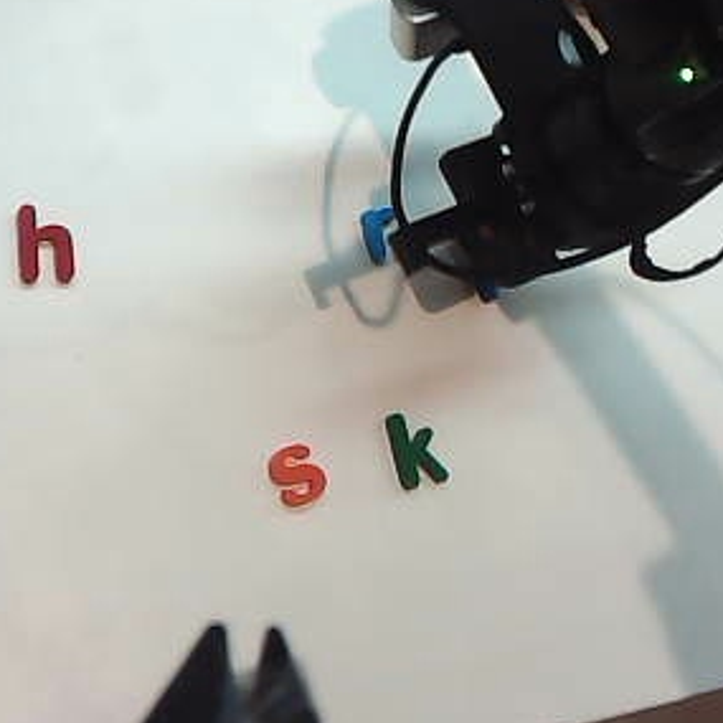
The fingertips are 0.348 meters off the table.
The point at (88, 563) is 0.000 meters above the table.
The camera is 0.446 meters above the table.
